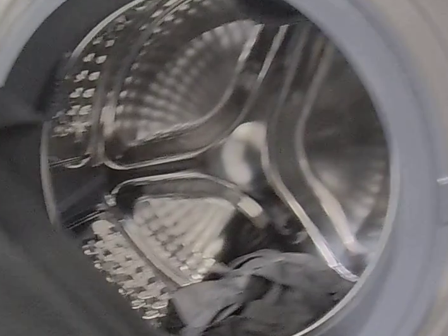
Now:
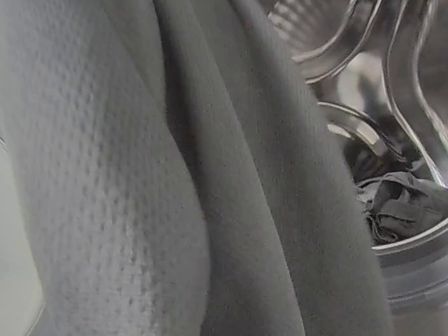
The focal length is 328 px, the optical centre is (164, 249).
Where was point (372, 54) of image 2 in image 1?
[258, 122]
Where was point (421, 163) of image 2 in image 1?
[305, 235]
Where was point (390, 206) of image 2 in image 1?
[254, 308]
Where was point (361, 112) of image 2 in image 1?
[243, 185]
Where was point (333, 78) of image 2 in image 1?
[217, 149]
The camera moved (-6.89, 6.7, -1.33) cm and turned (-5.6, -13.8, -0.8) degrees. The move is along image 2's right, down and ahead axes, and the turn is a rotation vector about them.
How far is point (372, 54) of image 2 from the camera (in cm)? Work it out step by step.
Match in image 1: (258, 122)
Lens distortion: too large to triangulate
Depth: about 35.7 cm
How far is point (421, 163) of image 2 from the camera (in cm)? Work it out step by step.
Match in image 1: (305, 235)
Lens distortion: too large to triangulate
Depth: about 38.5 cm
